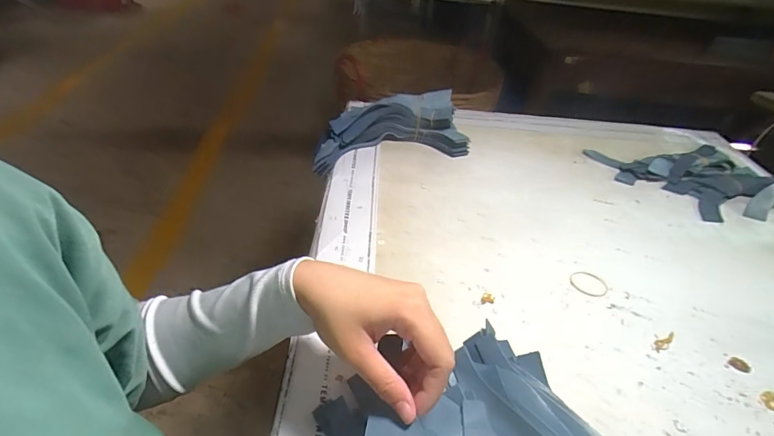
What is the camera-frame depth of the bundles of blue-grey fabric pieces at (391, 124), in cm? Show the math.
Edges: (313, 161), (468, 138)
True size parallel to the image plane ≈ 23.8 cm
Size in the image = √((468 - 313)² + (161 - 138)²) = 157 px
Focal length ≈ 400 px
Distance = focal length × true size / size in the image = 400 × 23.8 / 157 = 60.6 cm
